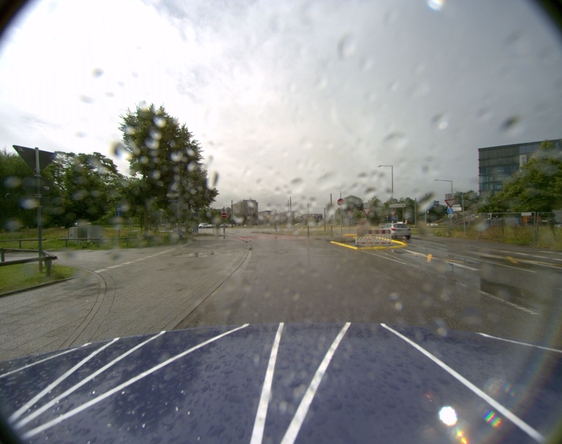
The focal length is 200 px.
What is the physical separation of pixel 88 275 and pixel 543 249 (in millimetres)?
20670

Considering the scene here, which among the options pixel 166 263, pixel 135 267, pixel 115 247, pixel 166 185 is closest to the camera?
pixel 135 267

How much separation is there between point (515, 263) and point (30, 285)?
51.0ft

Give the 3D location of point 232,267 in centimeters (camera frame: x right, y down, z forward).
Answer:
(-192, 166, 758)

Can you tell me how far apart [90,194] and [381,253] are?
35055mm

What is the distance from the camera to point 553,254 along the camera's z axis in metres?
9.84

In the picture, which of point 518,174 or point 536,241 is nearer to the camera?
point 536,241

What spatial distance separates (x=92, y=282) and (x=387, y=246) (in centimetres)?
1340

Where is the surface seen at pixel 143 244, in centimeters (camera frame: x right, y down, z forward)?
(-1050, 153, 1493)

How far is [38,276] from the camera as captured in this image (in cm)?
571

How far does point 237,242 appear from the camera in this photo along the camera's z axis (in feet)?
56.8

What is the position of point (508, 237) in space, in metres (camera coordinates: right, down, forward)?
(14.54, 0.86, 12.67)

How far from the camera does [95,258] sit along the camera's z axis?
9982 mm

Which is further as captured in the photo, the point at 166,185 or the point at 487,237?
the point at 166,185

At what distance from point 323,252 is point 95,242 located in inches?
682

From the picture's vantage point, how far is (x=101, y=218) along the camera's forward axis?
92.0ft

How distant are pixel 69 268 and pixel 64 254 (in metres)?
6.11

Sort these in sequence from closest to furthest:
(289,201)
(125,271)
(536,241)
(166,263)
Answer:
1. (125,271)
2. (166,263)
3. (536,241)
4. (289,201)

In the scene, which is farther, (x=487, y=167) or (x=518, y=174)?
(x=487, y=167)

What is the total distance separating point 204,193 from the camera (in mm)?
29892

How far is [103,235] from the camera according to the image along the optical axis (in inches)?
650

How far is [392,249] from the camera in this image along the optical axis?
11237 mm

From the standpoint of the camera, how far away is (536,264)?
7396 millimetres
